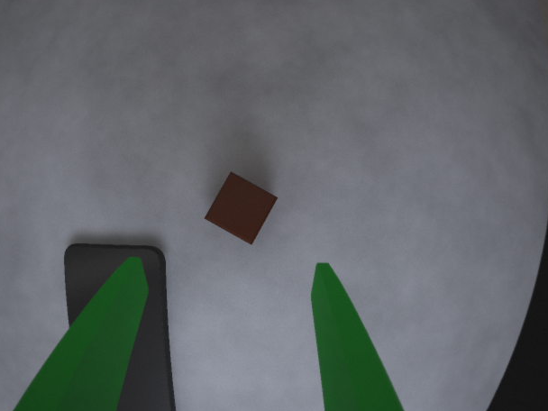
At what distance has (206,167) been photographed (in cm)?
18.3

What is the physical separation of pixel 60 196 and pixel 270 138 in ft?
0.47

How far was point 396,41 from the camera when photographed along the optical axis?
0.20 meters

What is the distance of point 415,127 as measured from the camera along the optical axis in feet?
0.65

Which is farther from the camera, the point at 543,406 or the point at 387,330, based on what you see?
the point at 543,406

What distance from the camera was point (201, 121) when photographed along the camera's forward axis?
0.18 metres

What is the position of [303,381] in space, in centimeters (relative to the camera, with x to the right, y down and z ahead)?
(2.0, 11.3, 17.9)

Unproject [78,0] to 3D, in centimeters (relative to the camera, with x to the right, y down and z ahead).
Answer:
(-15.8, -17.0, 18.2)

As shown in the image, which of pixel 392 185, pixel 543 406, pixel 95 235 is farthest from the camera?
pixel 543 406

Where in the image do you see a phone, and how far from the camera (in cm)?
(152,335), 16.4 cm

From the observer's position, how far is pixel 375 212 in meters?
0.19

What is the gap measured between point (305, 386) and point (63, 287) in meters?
0.17

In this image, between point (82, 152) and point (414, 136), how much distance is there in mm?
223

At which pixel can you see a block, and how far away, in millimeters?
[241,207], 156 millimeters

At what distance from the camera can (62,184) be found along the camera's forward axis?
17.3 centimetres

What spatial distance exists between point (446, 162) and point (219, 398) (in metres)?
0.22

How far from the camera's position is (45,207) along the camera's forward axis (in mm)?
170

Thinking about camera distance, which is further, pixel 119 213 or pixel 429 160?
pixel 429 160

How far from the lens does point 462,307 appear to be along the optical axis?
193 millimetres
